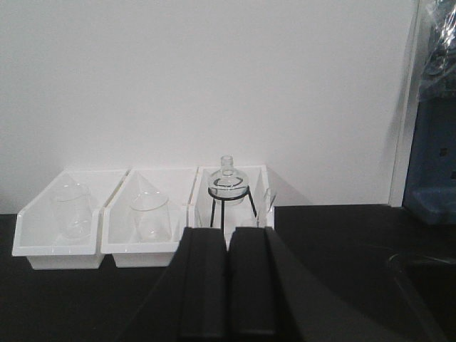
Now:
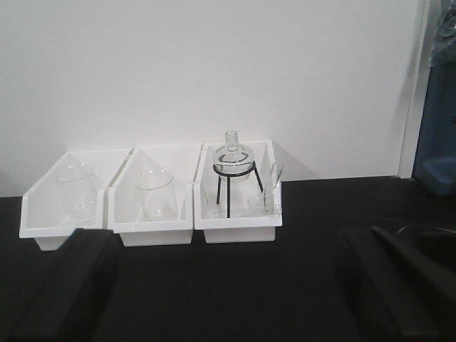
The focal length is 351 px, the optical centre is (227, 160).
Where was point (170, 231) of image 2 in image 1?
[163, 253]
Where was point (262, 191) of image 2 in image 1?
[256, 215]
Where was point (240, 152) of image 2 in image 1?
[235, 176]
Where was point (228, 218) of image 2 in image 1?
hidden
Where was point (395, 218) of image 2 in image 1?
[385, 246]
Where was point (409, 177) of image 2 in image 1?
[399, 205]
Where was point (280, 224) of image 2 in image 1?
hidden
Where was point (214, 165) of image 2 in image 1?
[209, 189]
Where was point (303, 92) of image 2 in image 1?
[297, 121]
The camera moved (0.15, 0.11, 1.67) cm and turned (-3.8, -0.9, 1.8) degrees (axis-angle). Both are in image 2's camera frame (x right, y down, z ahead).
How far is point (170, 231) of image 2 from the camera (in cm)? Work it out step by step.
In image 1: (163, 253)
Lens distortion: small
With the camera's turn undone = (163, 253) rotated by (3.8, 0.9, -1.8) degrees = (172, 230)
Disparity in x = 172 - 170 = 2 px, too small to triangulate
Depth by eye ~ 64.5 cm
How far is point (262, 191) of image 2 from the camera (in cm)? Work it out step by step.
In image 1: (256, 215)
Lens distortion: small
With the camera's turn undone = (256, 215) rotated by (3.8, 0.9, -1.8) degrees = (263, 190)
Disparity in x = 263 - 262 = 1 px, too small to triangulate
Depth by eye ~ 70.9 cm
